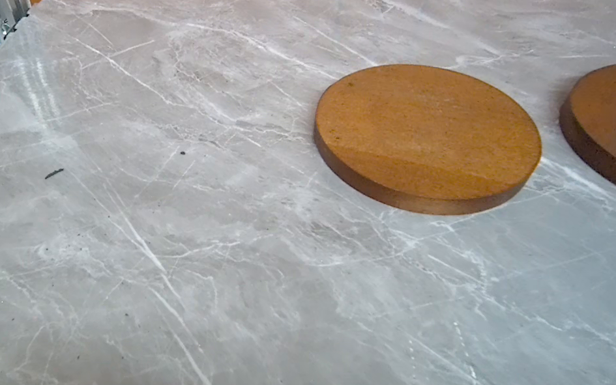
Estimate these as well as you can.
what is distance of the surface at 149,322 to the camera Roughly 18.2cm from the viewpoint.
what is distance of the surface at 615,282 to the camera Roughly 23.0cm from the viewpoint.
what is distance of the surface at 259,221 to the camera Roughly 22.6cm from the viewpoint.
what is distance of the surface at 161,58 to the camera Roughly 31.9cm from the viewpoint.
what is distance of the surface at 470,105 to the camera Roughly 28.6cm from the viewpoint.
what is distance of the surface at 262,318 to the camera Roughly 19.3cm from the viewpoint.
